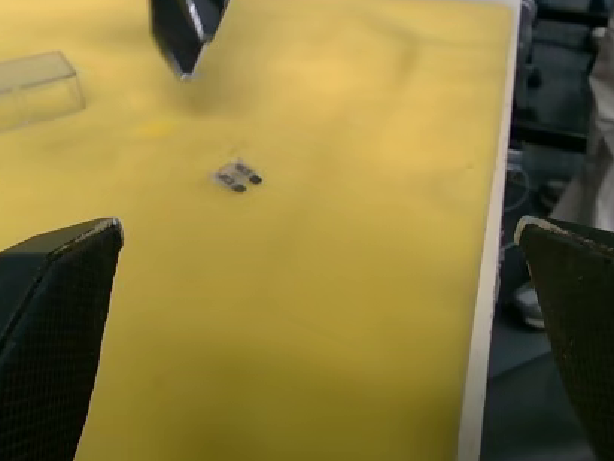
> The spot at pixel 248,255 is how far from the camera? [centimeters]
23.1 cm
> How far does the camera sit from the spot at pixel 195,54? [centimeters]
25.9 cm
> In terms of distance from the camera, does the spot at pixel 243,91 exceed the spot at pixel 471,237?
Yes
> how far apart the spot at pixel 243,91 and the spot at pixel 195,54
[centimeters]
7.3 cm
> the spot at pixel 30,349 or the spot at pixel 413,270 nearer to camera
The spot at pixel 30,349
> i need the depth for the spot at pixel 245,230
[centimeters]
24.2 cm
